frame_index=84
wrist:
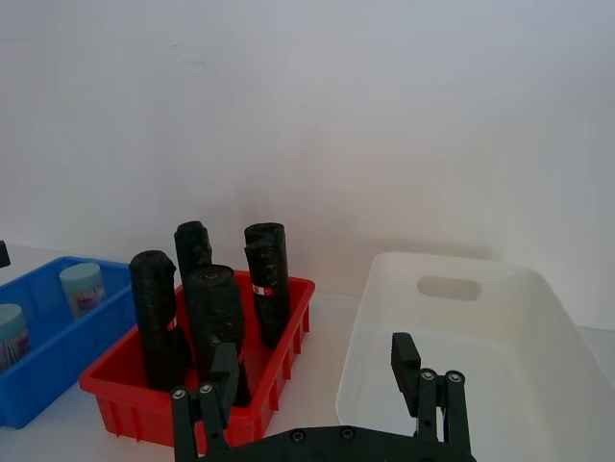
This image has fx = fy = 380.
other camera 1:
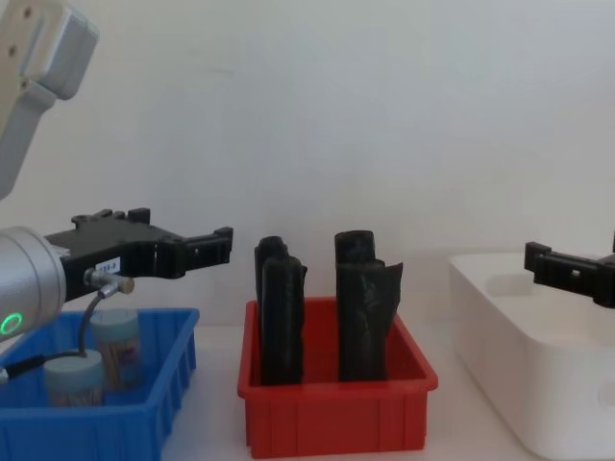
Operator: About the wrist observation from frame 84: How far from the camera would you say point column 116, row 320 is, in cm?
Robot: about 48.7 cm
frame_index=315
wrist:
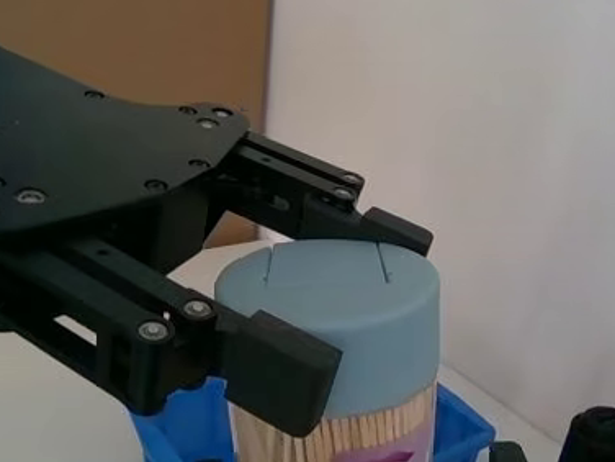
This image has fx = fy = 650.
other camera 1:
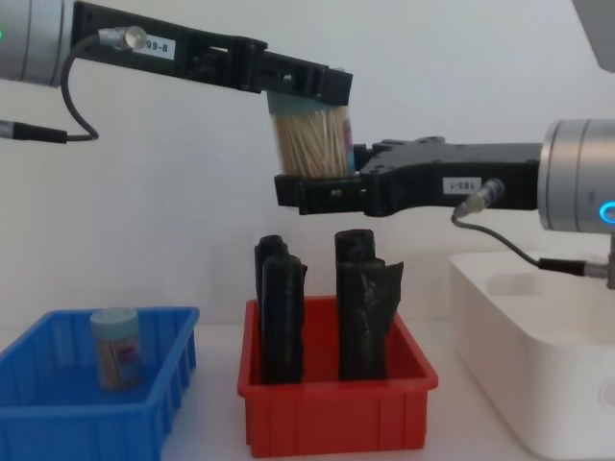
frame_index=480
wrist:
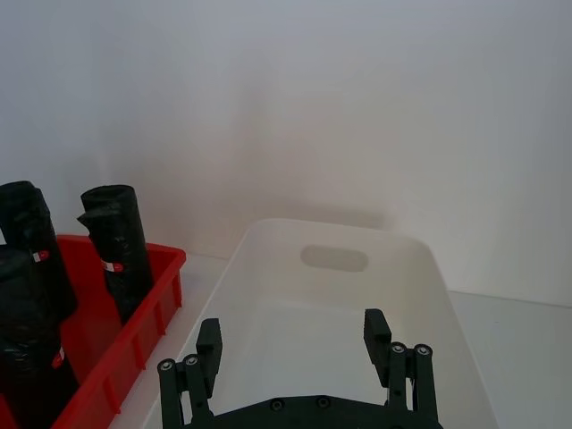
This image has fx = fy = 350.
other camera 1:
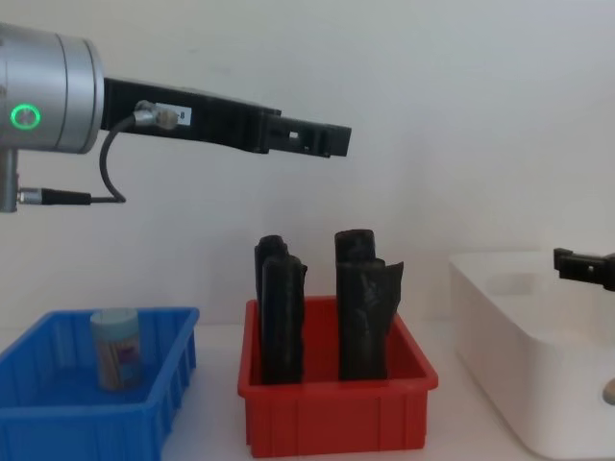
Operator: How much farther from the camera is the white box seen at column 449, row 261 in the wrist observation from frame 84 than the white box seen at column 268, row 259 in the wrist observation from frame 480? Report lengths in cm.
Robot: 6.5 cm
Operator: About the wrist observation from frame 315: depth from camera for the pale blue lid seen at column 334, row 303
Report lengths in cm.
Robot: about 13.0 cm
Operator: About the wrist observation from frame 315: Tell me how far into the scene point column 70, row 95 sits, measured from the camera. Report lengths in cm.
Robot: about 17.2 cm
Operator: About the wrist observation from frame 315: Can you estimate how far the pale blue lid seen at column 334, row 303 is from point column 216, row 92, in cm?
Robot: about 76.0 cm
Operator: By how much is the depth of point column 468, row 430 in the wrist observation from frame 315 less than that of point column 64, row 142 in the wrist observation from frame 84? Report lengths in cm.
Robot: 15.0 cm
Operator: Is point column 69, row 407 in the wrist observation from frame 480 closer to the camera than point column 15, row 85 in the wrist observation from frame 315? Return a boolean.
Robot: false
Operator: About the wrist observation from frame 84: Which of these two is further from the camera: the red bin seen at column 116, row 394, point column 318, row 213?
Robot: point column 318, row 213
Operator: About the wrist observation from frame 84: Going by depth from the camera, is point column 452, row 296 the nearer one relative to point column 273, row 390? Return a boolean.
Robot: false
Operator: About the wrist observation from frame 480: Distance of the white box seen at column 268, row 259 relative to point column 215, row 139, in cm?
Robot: about 16.7 cm
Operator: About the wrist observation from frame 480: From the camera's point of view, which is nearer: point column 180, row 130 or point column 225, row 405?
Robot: point column 225, row 405
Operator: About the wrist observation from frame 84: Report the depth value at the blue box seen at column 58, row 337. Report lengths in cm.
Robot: about 40.8 cm
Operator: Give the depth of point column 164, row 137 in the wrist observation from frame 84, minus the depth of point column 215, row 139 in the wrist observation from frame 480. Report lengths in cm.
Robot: 15.9 cm
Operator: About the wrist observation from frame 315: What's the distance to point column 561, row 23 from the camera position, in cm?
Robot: about 53.8 cm
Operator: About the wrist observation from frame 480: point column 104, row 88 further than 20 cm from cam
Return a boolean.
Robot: true
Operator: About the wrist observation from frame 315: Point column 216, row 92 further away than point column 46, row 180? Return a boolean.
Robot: true
